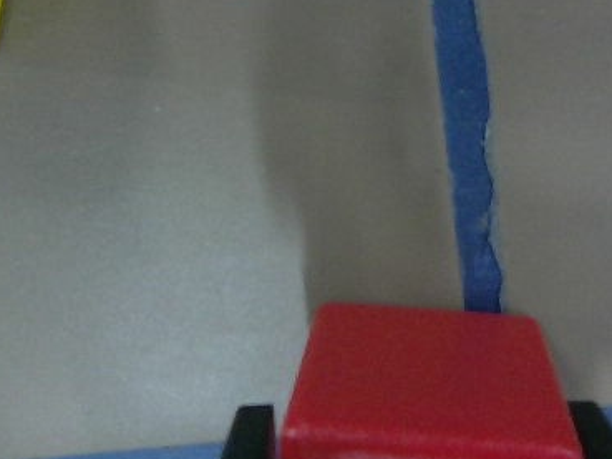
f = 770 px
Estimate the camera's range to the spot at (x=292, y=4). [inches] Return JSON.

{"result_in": 6.0}

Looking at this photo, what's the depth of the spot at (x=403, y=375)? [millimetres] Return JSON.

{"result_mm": 144}

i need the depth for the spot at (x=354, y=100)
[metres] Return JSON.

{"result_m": 0.157}

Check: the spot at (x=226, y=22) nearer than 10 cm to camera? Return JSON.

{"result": false}

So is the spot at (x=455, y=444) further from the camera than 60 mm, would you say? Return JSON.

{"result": true}

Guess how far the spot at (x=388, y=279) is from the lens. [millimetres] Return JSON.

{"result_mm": 170}

